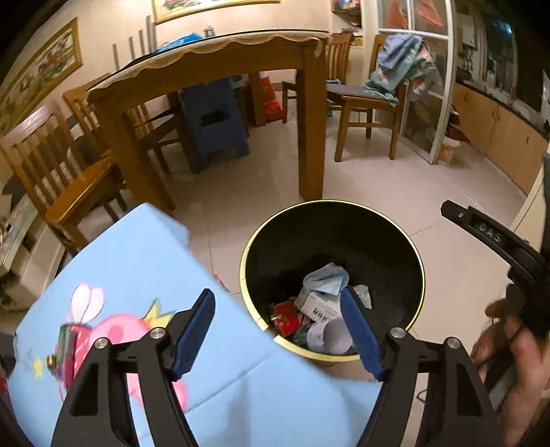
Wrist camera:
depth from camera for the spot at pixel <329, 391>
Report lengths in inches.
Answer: 5.0
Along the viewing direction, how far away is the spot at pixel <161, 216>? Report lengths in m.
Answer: 0.294
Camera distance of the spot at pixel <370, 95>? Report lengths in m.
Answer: 0.890
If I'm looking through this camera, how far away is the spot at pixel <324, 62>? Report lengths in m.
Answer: 0.509
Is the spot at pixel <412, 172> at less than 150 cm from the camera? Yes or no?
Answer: Yes
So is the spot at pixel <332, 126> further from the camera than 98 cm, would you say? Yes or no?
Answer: Yes
